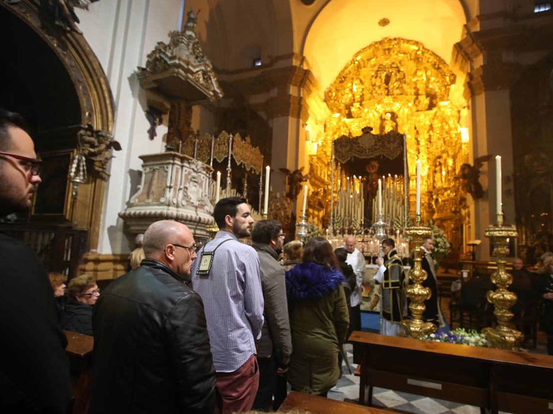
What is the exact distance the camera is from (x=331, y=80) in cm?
1455

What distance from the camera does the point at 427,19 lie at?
40.7ft

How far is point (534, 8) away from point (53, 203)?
1342cm

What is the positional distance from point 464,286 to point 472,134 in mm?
5768

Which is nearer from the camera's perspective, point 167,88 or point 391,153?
point 167,88

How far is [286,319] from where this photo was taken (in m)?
2.25

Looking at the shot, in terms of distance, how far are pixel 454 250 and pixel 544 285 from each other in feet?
24.3

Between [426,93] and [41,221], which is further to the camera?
[426,93]

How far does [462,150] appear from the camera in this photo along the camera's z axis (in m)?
10.8

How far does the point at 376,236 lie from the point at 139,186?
4.30 metres

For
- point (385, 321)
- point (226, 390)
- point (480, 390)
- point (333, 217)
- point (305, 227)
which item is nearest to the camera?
point (226, 390)

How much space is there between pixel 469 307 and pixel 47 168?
7401mm

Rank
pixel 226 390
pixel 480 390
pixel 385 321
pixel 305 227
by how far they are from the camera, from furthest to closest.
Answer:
pixel 305 227 → pixel 385 321 → pixel 480 390 → pixel 226 390

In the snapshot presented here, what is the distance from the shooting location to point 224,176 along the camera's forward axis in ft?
29.4

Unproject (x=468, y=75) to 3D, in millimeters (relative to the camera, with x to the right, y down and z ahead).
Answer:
(6020, -4104, 9644)

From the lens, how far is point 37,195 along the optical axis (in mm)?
5264

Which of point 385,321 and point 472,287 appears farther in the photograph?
point 472,287

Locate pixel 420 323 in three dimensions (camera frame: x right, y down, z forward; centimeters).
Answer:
(133, 107, 283)

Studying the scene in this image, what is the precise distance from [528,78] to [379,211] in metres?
7.58

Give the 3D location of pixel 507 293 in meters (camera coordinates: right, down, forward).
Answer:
(1.80, 0.68, 2.35)

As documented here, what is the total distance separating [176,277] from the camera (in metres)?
1.50

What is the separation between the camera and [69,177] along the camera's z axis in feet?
16.0

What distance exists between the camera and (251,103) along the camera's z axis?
12.4 metres
